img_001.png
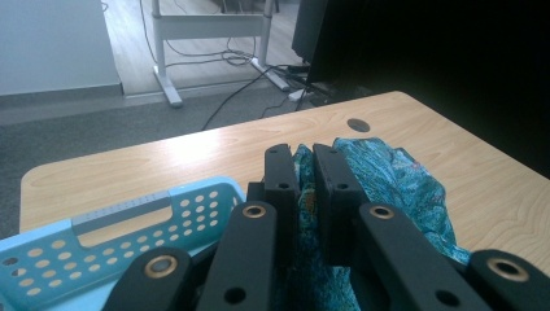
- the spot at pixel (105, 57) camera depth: 1484 millimeters.
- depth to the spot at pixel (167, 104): 1657 millimeters.
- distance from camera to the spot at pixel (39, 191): 344 millimeters.
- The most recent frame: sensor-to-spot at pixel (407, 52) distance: 1374 millimeters.
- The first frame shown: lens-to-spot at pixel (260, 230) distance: 65 millimeters.
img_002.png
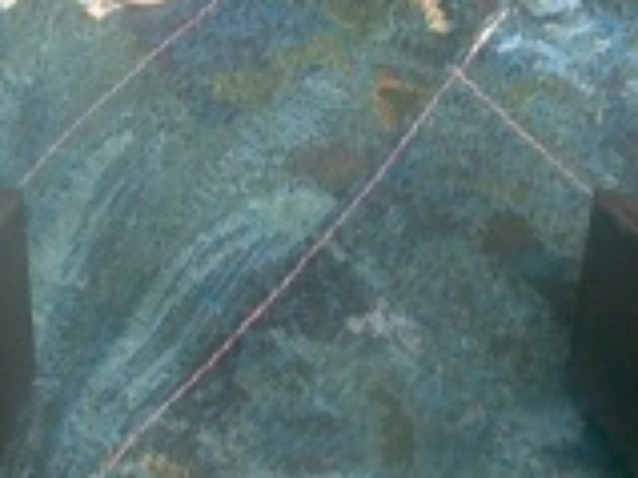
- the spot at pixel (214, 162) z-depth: 109 millimeters.
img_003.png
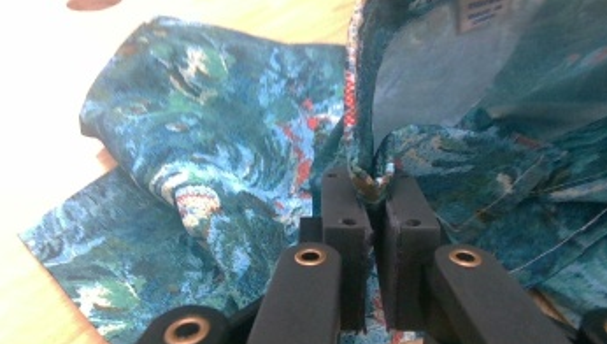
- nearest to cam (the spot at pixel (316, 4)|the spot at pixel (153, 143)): The spot at pixel (153, 143).
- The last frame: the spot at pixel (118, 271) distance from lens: 173 millimeters.
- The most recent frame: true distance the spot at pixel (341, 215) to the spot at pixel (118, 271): 131 millimeters.
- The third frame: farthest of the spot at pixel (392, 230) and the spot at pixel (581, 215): The spot at pixel (581, 215).
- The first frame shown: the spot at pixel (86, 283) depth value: 267 millimeters.
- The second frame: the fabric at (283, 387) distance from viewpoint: 100 millimeters.
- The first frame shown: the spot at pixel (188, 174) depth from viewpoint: 404 millimeters.
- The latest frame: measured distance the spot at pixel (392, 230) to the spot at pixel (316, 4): 339 millimeters.
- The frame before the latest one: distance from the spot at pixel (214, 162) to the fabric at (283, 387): 29 millimeters.
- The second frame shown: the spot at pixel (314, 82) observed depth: 115 millimeters.
